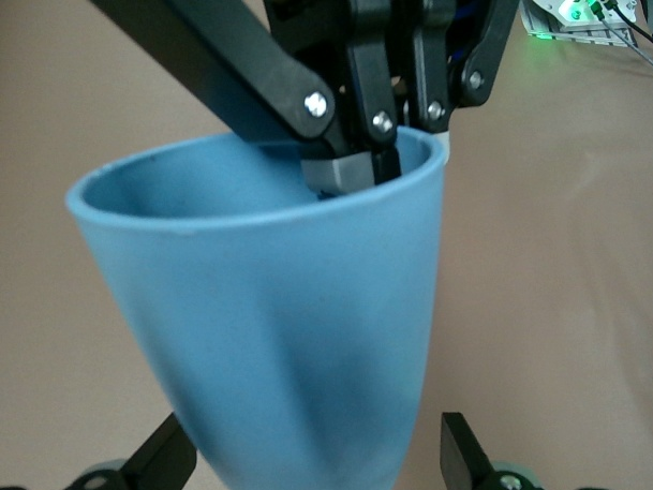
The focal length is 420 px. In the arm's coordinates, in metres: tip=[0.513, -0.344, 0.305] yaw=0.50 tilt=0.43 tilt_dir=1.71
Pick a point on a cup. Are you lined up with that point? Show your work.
Cup: at (290, 342)
Spot straight below the gripper: (320, 419)
Gap right in the image ≈ -0.014 m
Gap up in the image ≈ 0.019 m
Image right, in the arm's axes = (cos(yaw), sin(yaw)) = (cos(0.50), sin(0.50)) = (0.878, 0.479)
Image up, in the arm's axes = (-sin(yaw), cos(yaw)) = (-0.479, 0.878)
Move = gap right × image right + gap up × image up = -0.014 × (0.878, 0.479) + 0.019 × (-0.479, 0.878) = (-0.021, 0.010) m
Goal = tip + move = (0.513, -0.344) + (-0.021, 0.010) = (0.492, -0.334) m
Length of the move = √((-0.021)² + 0.010²) = 0.023 m
Lined up (within 0.02 m)? 0.023 ≥ 0.02, so no
